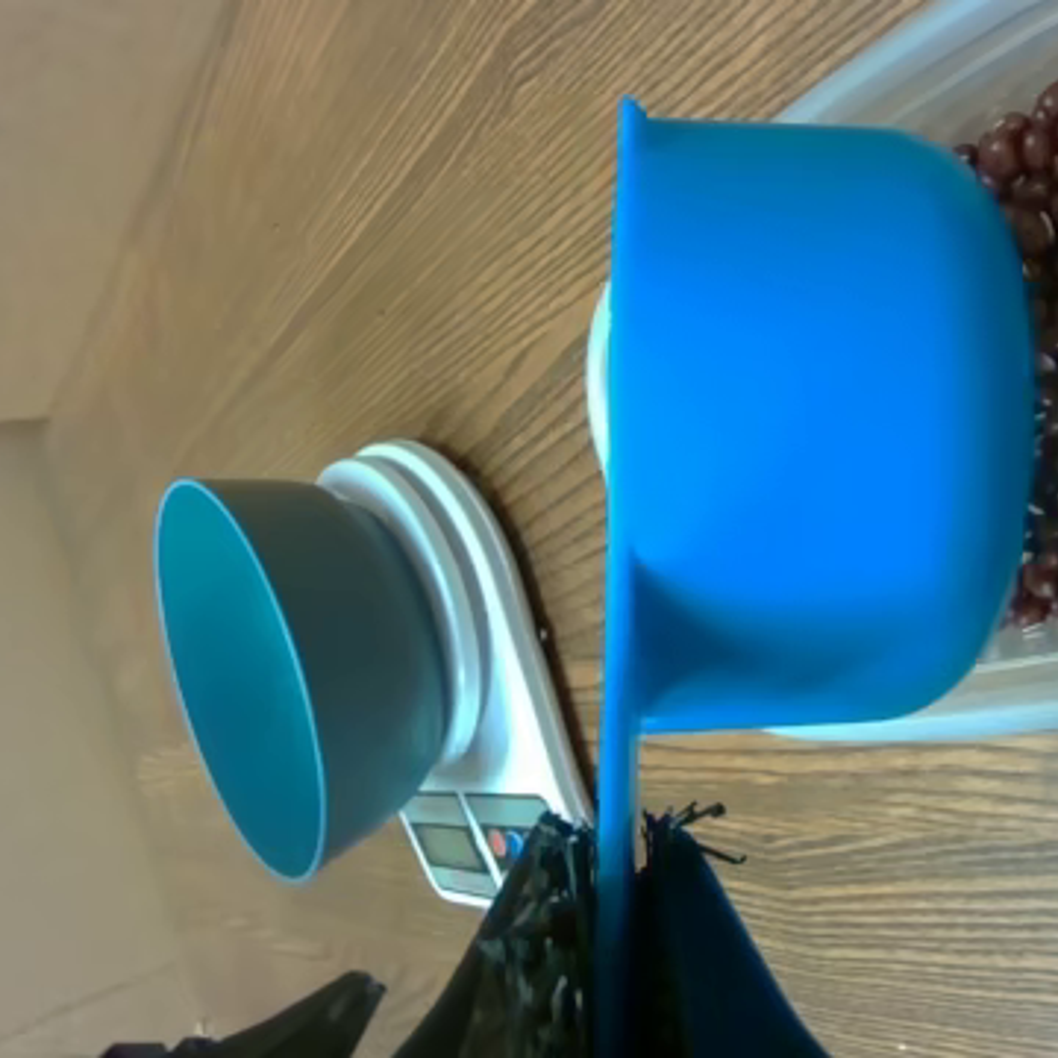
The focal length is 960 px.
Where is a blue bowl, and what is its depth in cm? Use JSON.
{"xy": [304, 648], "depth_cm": 31.9}
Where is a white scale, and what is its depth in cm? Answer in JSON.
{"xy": [506, 777], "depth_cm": 39.6}
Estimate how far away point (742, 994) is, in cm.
6.1
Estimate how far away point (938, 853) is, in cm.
26.8
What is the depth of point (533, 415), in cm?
36.8
